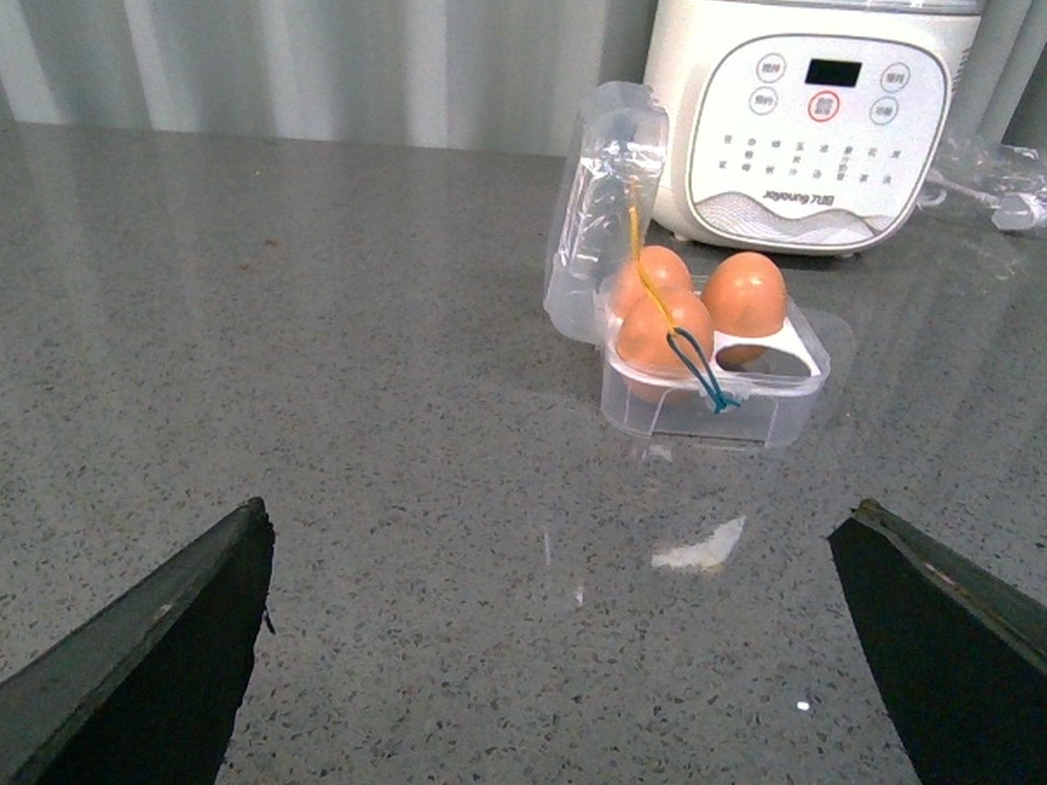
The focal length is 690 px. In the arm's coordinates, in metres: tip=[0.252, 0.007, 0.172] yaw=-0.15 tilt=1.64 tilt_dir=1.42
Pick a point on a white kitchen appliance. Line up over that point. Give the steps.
White kitchen appliance: pixel (801, 70)
Where the gripper would land: below the image
Offset right in the image ~ 0.186 m
Offset up in the image ~ 0.393 m
Image right, in the arm's axes = (cos(yaw), sin(yaw)) = (cos(-0.15), sin(-0.15)) = (0.989, -0.149)
Image up, in the arm's axes = (-sin(yaw), cos(yaw)) = (0.149, 0.989)
Move = offset right * image right + offset up * image up = 0.186 * (0.989, -0.149) + 0.393 * (0.149, 0.989) = (0.243, 0.361) m
New position = tip + move = (0.252, 0.007) + (0.243, 0.361) = (0.495, 0.368) m
Length of the move = sqrt(0.243**2 + 0.361**2) = 0.435 m
Lined up before the move (within 0.02 m)? 0.435 >= 0.02, so no
